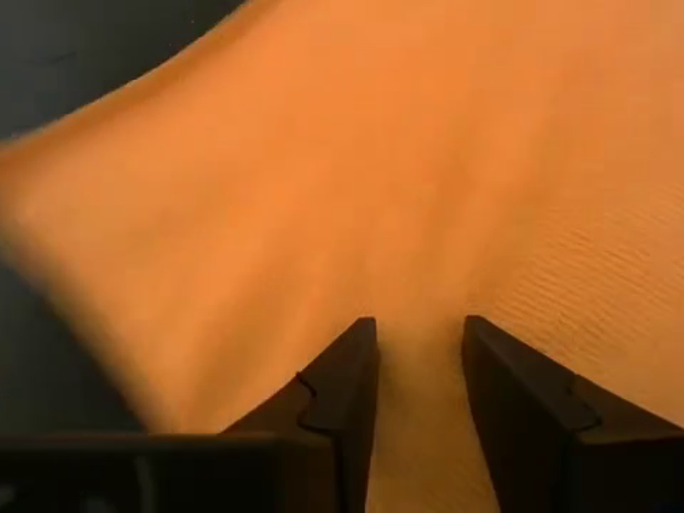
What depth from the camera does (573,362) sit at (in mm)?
106

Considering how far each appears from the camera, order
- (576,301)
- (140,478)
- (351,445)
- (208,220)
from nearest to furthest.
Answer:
1. (140,478)
2. (351,445)
3. (576,301)
4. (208,220)

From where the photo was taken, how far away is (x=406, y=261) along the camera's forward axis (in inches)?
4.84

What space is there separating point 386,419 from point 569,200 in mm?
76

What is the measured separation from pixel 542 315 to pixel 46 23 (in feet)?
0.686

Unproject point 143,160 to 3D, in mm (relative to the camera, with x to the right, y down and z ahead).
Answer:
(-62, -30, 151)

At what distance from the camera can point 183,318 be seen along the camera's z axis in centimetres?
12.7

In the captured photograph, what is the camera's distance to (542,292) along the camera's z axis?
0.115 m

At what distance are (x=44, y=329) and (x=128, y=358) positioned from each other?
0.095 feet

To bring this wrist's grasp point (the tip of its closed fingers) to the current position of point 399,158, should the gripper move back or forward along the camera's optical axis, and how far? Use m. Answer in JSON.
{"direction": "forward", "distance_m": 0.029}

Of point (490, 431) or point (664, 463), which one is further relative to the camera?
point (490, 431)

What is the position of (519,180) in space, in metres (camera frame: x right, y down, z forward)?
(0.050, -0.021, 0.126)

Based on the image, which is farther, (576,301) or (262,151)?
(262,151)

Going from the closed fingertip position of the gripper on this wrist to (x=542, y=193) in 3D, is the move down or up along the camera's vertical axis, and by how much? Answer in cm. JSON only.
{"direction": "up", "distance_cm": 3.8}

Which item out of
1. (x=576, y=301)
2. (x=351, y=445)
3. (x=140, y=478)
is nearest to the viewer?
(x=140, y=478)

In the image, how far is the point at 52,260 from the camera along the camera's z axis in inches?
5.63

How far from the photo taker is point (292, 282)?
0.415ft

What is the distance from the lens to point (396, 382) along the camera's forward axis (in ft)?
0.359

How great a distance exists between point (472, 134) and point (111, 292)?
113mm

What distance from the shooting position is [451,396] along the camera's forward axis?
0.107 m

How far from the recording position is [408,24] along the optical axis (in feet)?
0.499

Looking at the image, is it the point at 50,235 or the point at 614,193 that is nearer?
the point at 614,193

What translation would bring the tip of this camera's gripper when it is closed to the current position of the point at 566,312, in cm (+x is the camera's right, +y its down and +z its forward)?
(3.7, -0.6, 0.4)

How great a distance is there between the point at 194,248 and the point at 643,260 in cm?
12.3

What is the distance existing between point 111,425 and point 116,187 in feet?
0.233

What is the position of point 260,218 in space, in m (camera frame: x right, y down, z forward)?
(-0.023, -0.011, 0.137)

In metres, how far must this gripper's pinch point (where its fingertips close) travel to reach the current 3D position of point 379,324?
0.013
